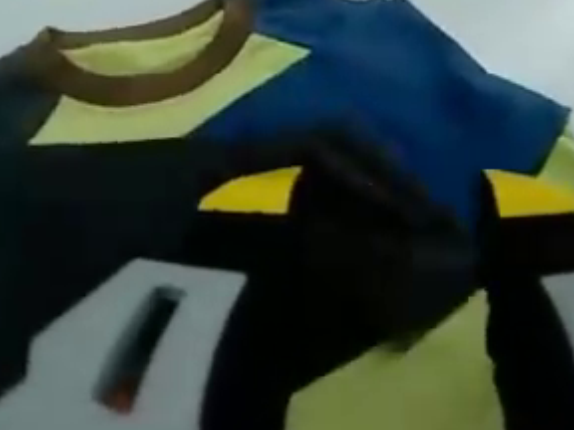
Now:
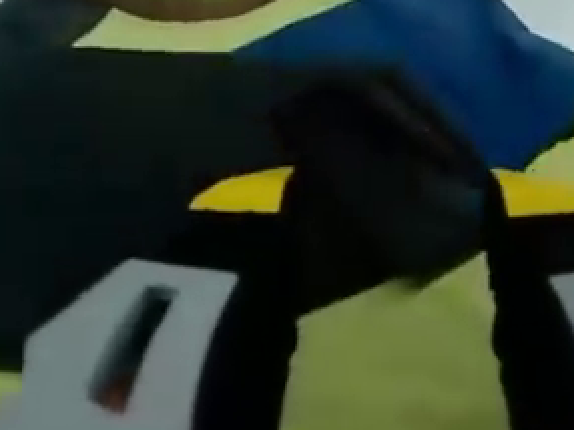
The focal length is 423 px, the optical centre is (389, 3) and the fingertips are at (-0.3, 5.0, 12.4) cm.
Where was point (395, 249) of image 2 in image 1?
[378, 316]
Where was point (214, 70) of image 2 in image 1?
[171, 155]
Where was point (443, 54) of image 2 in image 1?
[403, 110]
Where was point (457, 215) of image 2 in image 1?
[439, 270]
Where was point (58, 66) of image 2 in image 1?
[20, 168]
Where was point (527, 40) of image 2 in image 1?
[485, 83]
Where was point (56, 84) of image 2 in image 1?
[21, 188]
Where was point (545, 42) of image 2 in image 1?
[502, 83]
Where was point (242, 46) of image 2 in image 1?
[196, 127]
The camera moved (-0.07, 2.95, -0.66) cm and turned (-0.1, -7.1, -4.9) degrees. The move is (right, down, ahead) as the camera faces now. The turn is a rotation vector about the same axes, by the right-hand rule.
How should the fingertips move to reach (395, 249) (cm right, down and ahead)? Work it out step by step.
Match in image 1: (378, 316)
Lens distortion: too large to triangulate
Estimated depth ≈ 13.0 cm
Right of the camera ≈ 0.2 cm
Down from the camera ≈ 8.6 cm
Offset = (right, down, depth) − fingertips = (0.2, 8.6, 13.0) − (-0.3, 5.0, 12.4) = (0.5, 3.6, 0.6) cm
If I closed now, would that point be between the fingertips? no
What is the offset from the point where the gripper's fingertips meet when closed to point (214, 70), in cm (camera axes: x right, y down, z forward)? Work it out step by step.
Match in image 1: (171, 155)
Lens distortion: too large to triangulate
Estimated depth ≈ 17.3 cm
Right of the camera ≈ -7.7 cm
Down from the camera ≈ 2.9 cm
Offset = (right, down, depth) − fingertips = (-7.7, 2.9, 17.3) − (-0.3, 5.0, 12.4) = (-7.4, -2.1, 4.9) cm
If I closed now, would that point be between the fingertips? no
